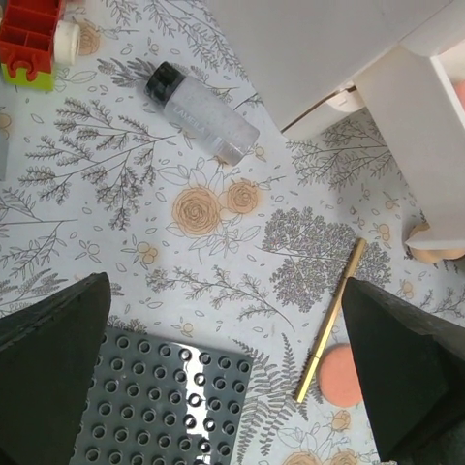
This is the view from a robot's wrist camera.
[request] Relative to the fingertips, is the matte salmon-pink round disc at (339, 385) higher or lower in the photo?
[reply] Lower.
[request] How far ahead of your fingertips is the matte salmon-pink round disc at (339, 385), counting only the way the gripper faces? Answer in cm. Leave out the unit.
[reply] 5.1
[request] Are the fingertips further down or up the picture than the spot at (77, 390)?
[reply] Up.
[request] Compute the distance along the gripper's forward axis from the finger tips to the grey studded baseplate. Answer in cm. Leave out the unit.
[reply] 3.3
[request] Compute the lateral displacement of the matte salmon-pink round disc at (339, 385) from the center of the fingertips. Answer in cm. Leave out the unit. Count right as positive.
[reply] 9.5
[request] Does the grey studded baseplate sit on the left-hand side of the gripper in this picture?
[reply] Yes.
